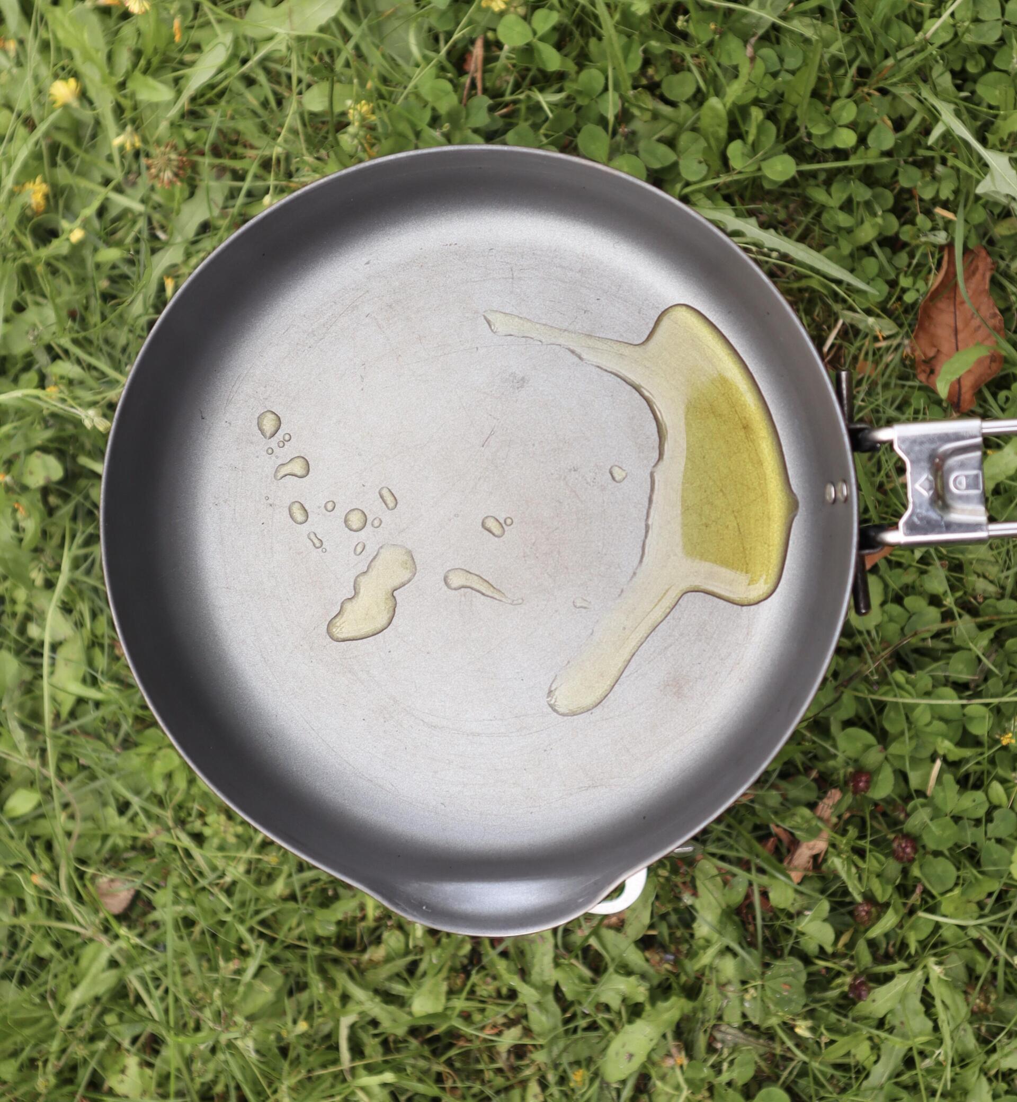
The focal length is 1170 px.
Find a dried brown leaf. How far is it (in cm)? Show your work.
Position in the image: (960, 326)
Opposite edges: (953, 406), (969, 249)
Size in the image = sqrt((969 - 953)^2 + (406 - 249)^2) = 158 px
True size: about 4.5 cm
Depth = focal length * true size / size in the image = 1170 * 4.5 / 158 = 33.3 cm
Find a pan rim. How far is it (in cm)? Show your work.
Position in the image: (292, 845)
Opposite edges: (463, 145), (490, 933)
Size in the image = sqrt((490 - 463)^2 + (933 - 145)^2) = 788 px
True size: about 19.7 cm
Depth = focal length * true size / size in the image = 1170 * 19.7 / 788 = 29.2 cm
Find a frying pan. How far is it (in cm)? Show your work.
Position in the image: (452, 458)
Opposite edges: (379, 160), (544, 927)
Size in the image = sqrt((544 - 379)^2 + (927 - 160)^2) = 785 px
True size: about 21.0 cm
Depth = focal length * true size / size in the image = 1170 * 21.0 / 785 = 31.3 cm
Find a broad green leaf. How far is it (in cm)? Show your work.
Position in the image: (782, 247)
Opposite edges: (696, 207), (873, 289)
Size in the image = sqrt((873 - 696)^2 + (289 - 207)^2) = 195 px
True size: about 5.4 cm
Depth = focal length * true size / size in the image = 1170 * 5.4 / 195 = 32.4 cm
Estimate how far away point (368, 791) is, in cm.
31.5
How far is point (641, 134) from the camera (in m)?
0.331
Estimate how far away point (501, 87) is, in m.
0.332
